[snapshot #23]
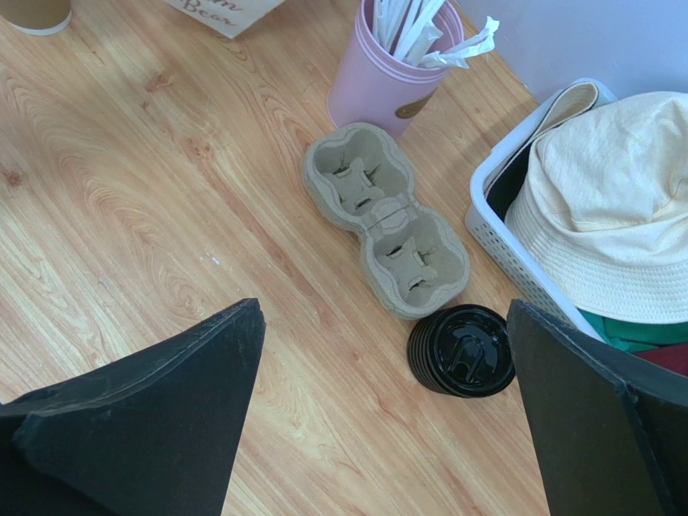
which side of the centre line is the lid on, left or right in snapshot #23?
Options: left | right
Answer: right
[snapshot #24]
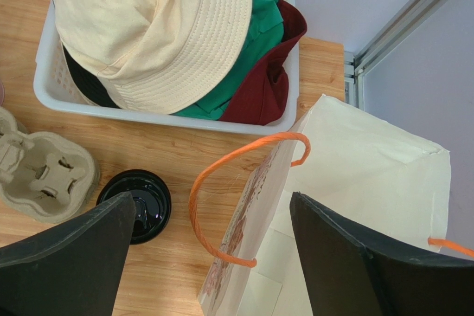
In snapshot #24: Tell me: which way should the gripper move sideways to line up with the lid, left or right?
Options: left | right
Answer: left
